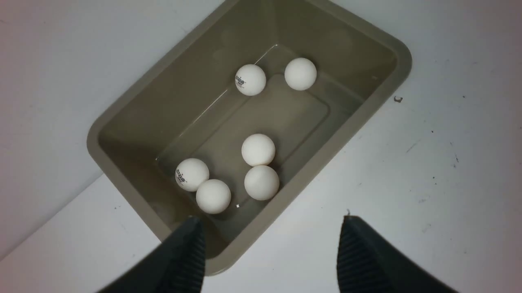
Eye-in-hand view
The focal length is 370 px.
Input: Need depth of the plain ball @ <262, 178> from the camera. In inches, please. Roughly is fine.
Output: 16
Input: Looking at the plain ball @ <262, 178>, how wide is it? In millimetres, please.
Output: 39
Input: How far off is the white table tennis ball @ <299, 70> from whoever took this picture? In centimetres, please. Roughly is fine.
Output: 46
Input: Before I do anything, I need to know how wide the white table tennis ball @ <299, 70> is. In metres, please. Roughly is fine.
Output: 0.04
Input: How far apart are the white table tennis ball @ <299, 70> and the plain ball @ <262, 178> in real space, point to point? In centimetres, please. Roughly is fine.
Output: 15
